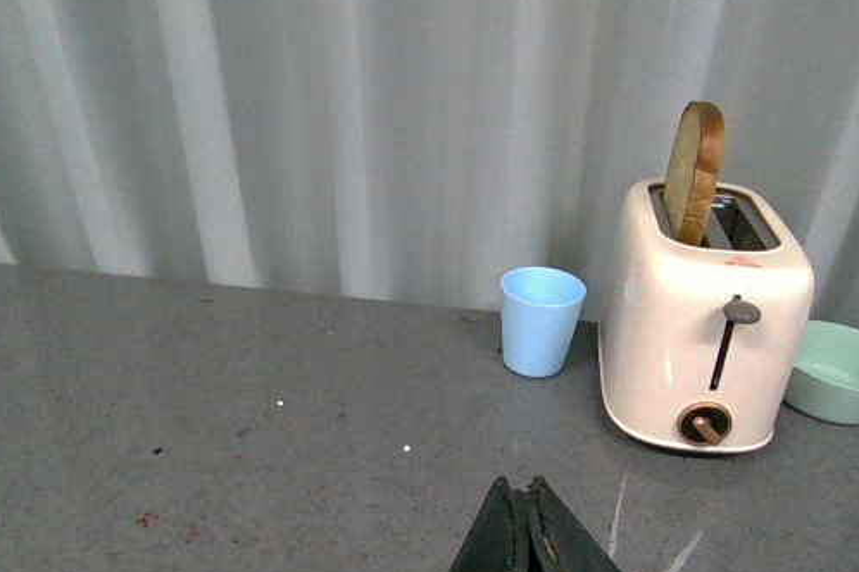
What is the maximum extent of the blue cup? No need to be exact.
roughly 10 centimetres
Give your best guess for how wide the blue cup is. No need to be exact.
roughly 7 centimetres
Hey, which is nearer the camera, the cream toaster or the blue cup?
the cream toaster
